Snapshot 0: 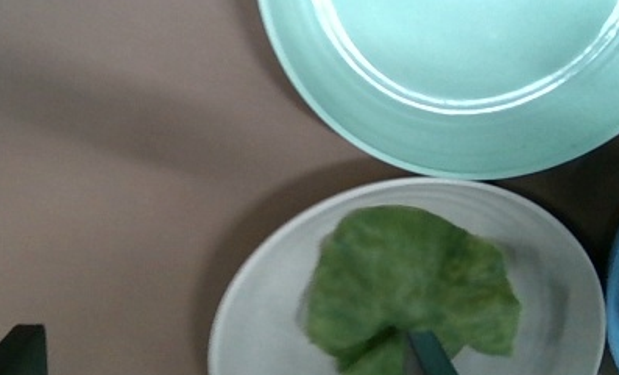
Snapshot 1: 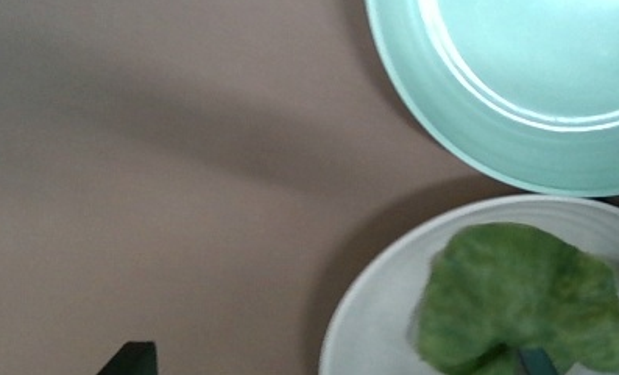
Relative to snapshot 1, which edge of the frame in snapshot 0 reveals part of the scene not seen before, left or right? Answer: right
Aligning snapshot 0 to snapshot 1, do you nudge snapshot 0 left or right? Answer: right
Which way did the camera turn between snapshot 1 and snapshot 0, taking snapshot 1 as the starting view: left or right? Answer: right
